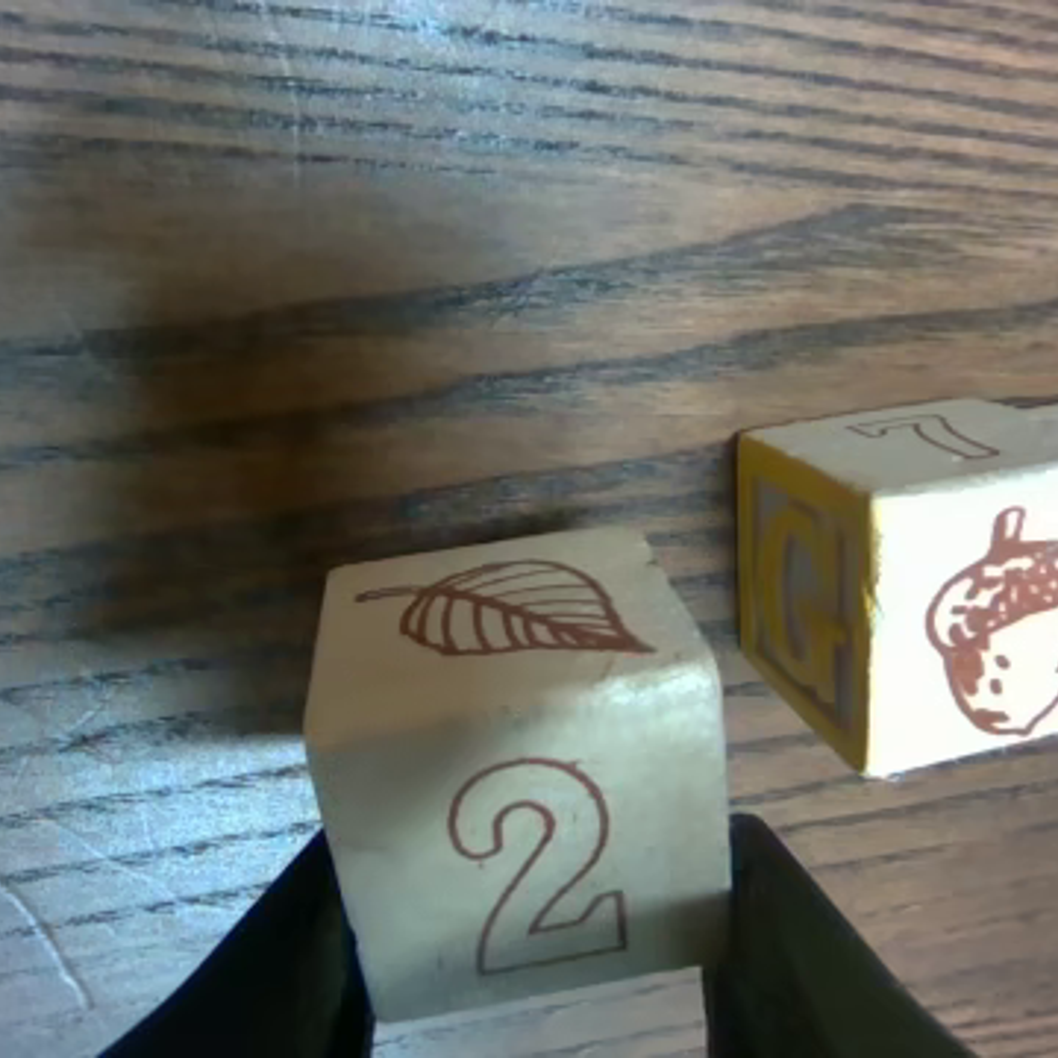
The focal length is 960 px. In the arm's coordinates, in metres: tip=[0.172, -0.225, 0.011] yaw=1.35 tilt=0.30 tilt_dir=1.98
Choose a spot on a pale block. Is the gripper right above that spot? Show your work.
Pale block: at (518, 692)
Going straight down, the gripper lands at: (521, 868)
Offset right in the image: about -0.005 m
Offset up in the image: about 0.027 m
Image right, in the arm's axes = (cos(yaw), sin(yaw)) = (cos(1.35), sin(1.35)) = (0.219, 0.976)
Image up, in the arm's axes = (-sin(yaw), cos(yaw)) = (-0.976, 0.219)
Move = offset right * image right + offset up * image up = -0.005 * (0.219, 0.976) + 0.027 * (-0.976, 0.219) = (-0.027, 0.001) m
Goal = tip + move = (0.172, -0.225) + (-0.027, 0.001) = (0.145, -0.224) m
Distance to move = sqrt((-0.027)^2 + 0.001^2) = 0.027 m
Lined up (within 0.02 m)? 0.027 >= 0.02, so no
